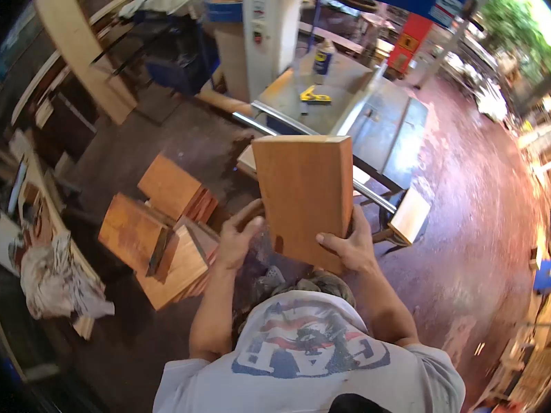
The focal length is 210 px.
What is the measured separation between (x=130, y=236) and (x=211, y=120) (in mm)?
1282

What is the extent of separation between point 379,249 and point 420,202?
0.498m

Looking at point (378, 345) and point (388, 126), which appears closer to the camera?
point (378, 345)

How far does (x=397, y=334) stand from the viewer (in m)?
0.316

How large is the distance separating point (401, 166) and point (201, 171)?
1.387 m

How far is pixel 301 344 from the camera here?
10.49 inches

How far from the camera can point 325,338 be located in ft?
0.887

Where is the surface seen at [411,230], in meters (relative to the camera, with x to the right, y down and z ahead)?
(0.724, 0.134, 0.962)

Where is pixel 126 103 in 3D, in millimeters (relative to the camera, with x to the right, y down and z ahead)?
(-1484, -989, 1519)

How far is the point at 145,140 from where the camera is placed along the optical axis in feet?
5.319

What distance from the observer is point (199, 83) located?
58.29 inches

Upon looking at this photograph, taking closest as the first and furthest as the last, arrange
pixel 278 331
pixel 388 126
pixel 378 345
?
pixel 378 345 → pixel 278 331 → pixel 388 126

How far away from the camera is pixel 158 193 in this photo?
772 millimetres

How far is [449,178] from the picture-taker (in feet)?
5.105

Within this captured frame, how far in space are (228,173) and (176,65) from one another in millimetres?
1111

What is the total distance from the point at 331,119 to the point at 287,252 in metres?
0.457

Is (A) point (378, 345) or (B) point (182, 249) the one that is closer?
(A) point (378, 345)

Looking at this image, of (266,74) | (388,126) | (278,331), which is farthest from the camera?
(266,74)

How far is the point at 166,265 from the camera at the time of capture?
0.665 metres

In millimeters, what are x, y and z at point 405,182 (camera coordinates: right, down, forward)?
(439, -81, 619)

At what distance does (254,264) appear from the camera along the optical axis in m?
1.351

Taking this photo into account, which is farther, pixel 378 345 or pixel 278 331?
pixel 278 331

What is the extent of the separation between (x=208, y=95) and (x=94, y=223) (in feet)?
6.142
